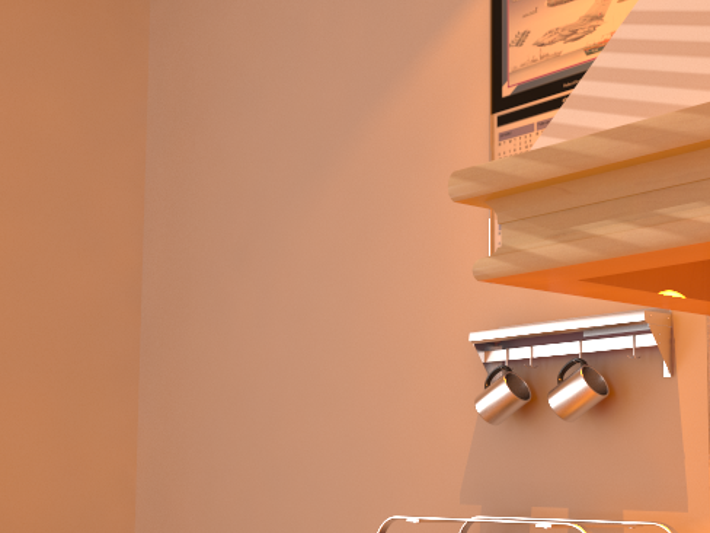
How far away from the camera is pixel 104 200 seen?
11.5 ft

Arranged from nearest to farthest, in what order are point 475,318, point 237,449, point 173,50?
point 475,318 < point 237,449 < point 173,50

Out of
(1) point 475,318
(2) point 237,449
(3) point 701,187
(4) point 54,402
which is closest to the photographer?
(3) point 701,187

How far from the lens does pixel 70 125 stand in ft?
11.4

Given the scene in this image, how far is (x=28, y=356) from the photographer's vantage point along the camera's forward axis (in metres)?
3.30

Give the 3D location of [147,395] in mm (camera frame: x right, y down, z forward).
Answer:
(-560, 347, 3452)

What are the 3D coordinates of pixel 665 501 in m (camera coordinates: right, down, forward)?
(0.50, 0.38, 2.10)

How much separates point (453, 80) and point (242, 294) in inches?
32.5

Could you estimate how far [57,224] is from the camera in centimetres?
340

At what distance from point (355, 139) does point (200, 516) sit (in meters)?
1.03

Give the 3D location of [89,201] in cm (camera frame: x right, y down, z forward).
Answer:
(-72, -17, 347)

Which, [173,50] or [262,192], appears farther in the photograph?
[173,50]

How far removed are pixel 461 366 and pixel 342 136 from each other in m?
0.66

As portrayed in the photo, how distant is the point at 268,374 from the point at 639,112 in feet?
5.66

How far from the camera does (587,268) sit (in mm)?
1431

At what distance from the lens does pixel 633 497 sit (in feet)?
7.05

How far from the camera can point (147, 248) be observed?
3.54m

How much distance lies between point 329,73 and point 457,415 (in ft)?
2.95

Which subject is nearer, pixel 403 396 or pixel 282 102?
pixel 403 396

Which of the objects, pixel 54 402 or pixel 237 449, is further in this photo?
pixel 54 402

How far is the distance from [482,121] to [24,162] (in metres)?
1.38

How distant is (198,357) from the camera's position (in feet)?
10.7

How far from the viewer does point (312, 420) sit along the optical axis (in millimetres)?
2865
